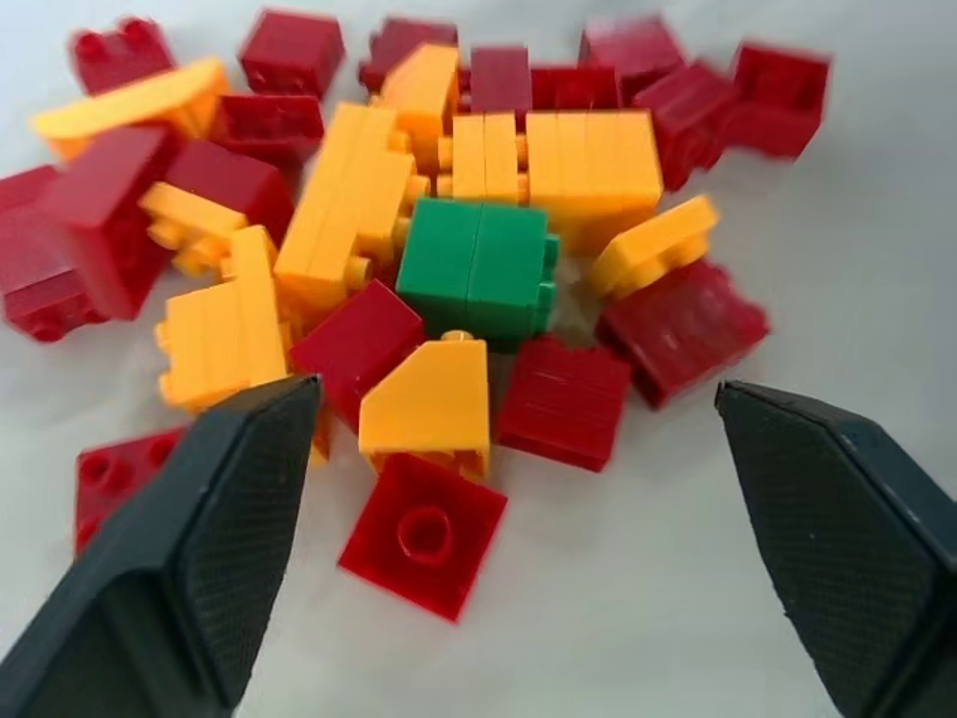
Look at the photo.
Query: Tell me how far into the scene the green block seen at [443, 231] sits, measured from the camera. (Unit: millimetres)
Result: 151 mm
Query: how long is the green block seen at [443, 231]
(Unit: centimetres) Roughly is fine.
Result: 3 cm
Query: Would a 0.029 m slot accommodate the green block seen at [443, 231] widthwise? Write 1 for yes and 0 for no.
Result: 1
